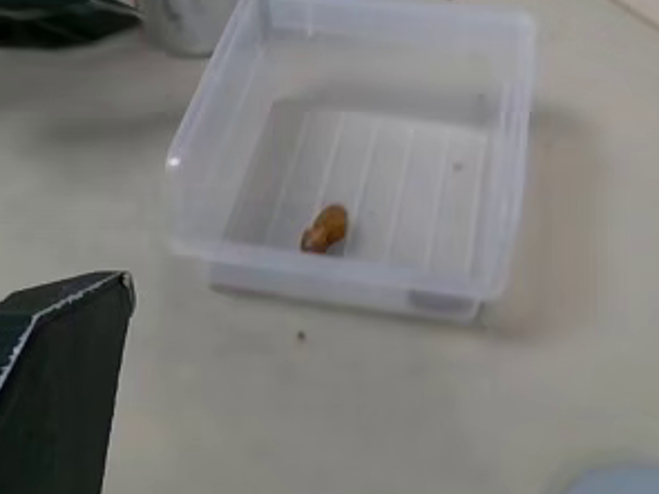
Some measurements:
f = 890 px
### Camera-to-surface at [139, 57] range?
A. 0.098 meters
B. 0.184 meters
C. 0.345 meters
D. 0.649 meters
C

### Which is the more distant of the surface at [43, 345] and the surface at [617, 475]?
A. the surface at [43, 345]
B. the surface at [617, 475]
B

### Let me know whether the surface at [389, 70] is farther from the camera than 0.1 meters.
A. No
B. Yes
B

